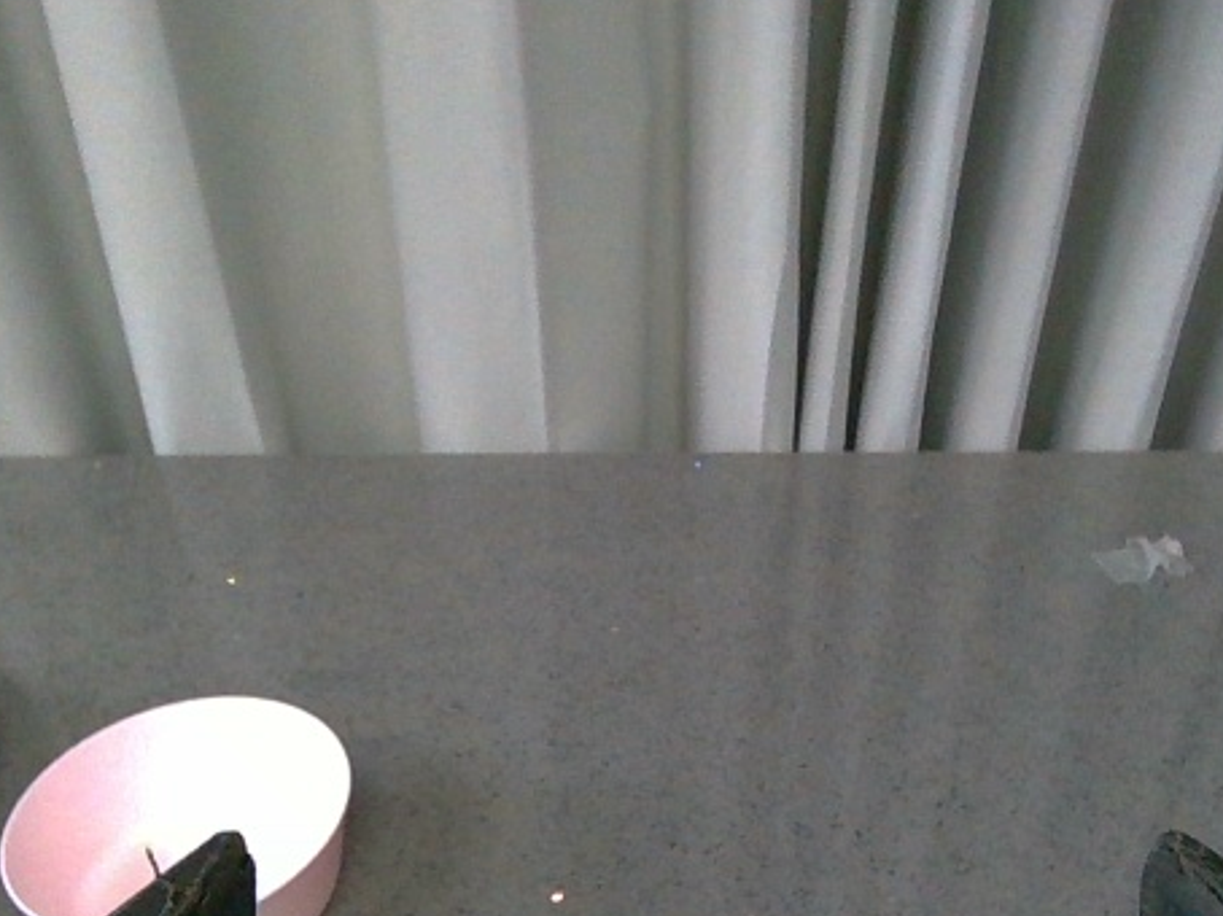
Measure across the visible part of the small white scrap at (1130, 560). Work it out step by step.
Actual size ≈ 5.2 cm
Edges: (1095, 560), (1186, 560)
Size in the image = 1186 − 1095 = 91 px
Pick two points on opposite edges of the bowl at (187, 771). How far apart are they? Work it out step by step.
Actual size ≈ 11.9 cm
Edges: (21, 798), (340, 847)
Size in the image = √((340 − 21)² + (847 − 798)²) = 323 px
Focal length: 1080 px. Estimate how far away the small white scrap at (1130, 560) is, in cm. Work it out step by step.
Depth = focal length × actual size / size in the image = 1080 × 5.2 / 91 = 61.7 cm
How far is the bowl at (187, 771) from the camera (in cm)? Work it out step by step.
Depth = focal length × actual size / size in the image = 1080 × 11.9 / 323 = 39.8 cm
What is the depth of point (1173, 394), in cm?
70.3
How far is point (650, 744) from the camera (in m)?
0.469
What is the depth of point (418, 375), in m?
0.703
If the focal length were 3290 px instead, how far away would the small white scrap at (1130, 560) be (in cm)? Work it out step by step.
Depth = focal length × actual size / size in the image = 3290 × 5.2 / 91 = 188.0 cm
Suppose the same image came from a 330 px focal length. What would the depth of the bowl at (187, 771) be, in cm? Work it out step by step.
Depth = focal length × actual size / size in the image = 330 × 11.9 / 323 = 12.2 cm
